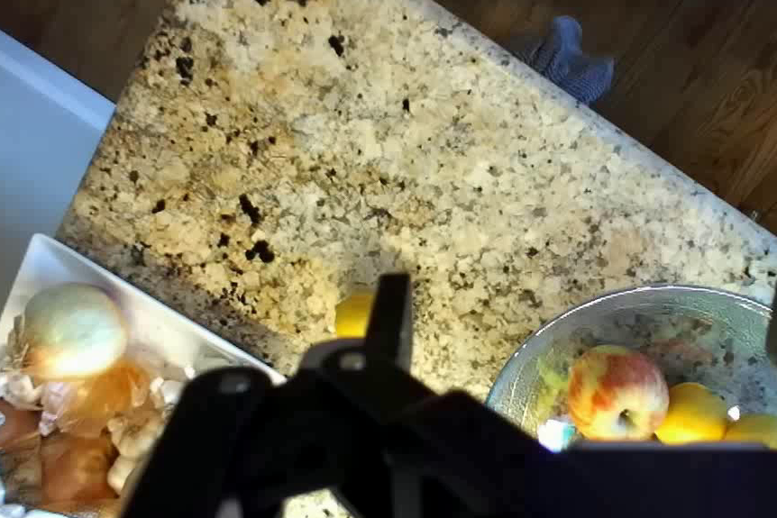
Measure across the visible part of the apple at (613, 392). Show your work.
Physical span ≈ 7.9 cm
Edges: (568, 392), (667, 392)
Span in pixels = 667 - 568 = 99 px
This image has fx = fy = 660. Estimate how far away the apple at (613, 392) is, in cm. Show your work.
Depth = focal length · physical span / span in pixels = 660 · 7.9 / 99 = 52.7 cm
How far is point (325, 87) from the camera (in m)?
0.57
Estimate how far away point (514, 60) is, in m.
0.56
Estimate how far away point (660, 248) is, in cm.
57.4
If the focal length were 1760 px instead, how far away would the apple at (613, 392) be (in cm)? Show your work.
Depth = focal length · physical span / span in pixels = 1760 · 7.9 / 99 = 140.4 cm
